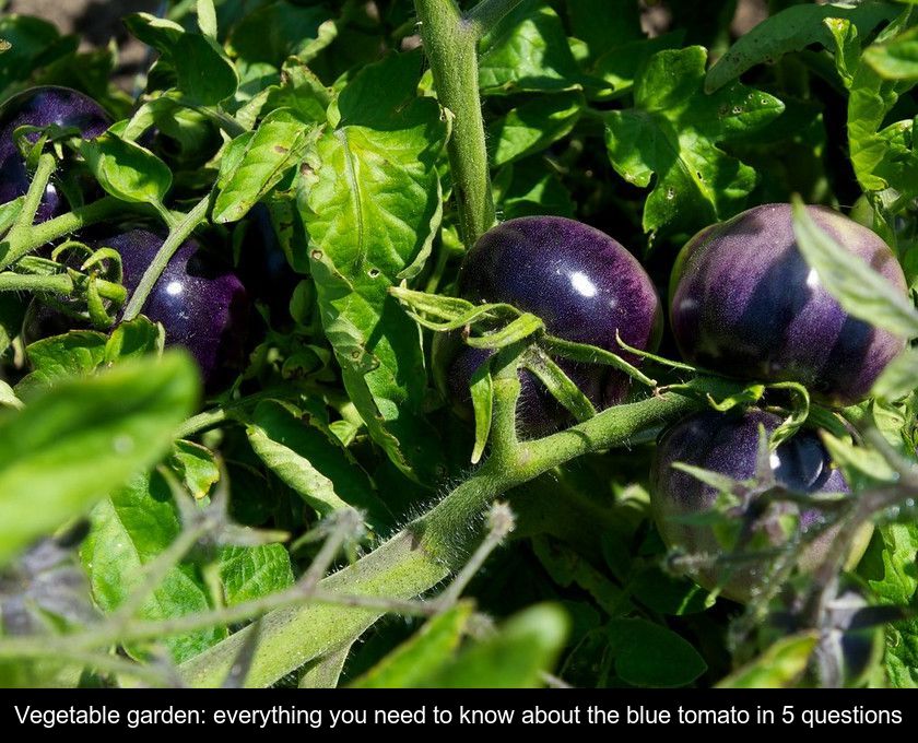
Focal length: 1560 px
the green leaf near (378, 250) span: 9.2 centimeters
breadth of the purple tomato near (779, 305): 5.0 centimeters
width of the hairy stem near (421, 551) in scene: 1.3 centimeters
